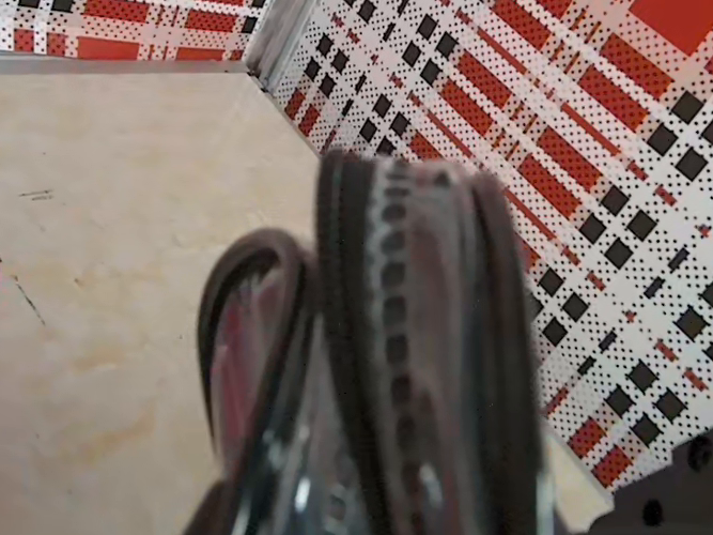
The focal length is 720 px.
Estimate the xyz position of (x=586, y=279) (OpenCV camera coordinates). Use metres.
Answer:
(0.217, 0.006, 0.691)

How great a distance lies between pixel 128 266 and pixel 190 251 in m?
0.055

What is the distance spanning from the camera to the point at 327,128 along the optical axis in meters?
0.858

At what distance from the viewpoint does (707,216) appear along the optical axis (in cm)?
60.9

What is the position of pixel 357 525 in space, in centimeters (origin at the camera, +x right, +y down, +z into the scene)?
(0.0, 2.1, 7.1)

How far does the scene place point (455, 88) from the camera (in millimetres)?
737

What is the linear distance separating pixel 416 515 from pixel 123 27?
2.484 feet

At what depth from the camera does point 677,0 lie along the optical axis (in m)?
0.581

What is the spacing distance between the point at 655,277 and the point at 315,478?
636mm

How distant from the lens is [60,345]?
476mm

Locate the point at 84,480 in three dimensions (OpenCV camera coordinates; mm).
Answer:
(-149, 105, 430)

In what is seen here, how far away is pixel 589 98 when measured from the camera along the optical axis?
65.0 centimetres

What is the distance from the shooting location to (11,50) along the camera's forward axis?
66.4 cm

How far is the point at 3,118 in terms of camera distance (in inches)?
22.71

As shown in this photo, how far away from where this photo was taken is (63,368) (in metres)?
0.467
